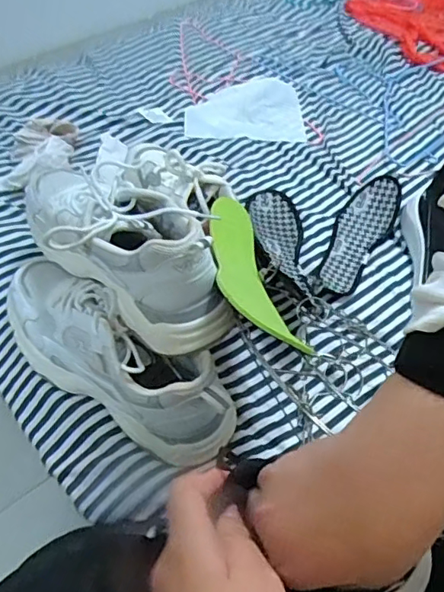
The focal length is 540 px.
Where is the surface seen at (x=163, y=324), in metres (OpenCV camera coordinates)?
(-0.051, 0.025, 0.471)

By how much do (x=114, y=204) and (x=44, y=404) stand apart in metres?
0.22

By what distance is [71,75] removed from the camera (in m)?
0.91

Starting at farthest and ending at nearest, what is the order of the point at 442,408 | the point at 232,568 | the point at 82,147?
the point at 82,147 → the point at 232,568 → the point at 442,408

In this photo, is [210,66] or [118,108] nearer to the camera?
[118,108]

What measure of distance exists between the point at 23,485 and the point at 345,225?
2.288 feet

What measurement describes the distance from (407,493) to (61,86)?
84.5 cm

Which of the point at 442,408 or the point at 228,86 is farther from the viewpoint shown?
the point at 228,86

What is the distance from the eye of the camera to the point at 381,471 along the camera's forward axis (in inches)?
9.26

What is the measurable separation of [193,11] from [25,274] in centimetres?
69.3

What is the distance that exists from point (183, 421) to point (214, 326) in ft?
0.31

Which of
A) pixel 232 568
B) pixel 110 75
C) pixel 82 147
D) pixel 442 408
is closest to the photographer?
pixel 442 408

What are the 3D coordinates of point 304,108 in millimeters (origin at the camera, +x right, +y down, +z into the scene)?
(137, -311, 906)

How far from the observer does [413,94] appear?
37.61 inches

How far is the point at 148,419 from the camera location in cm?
49.3

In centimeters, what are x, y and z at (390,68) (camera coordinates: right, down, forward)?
(31.1, -42.1, 101.1)

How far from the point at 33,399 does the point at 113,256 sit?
0.687ft

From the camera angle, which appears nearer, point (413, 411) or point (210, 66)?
point (413, 411)

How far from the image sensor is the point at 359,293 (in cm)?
67.9

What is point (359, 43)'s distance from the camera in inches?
40.97

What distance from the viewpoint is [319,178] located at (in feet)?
2.68

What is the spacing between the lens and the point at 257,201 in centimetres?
75.9

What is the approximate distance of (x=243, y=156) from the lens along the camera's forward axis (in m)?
0.83
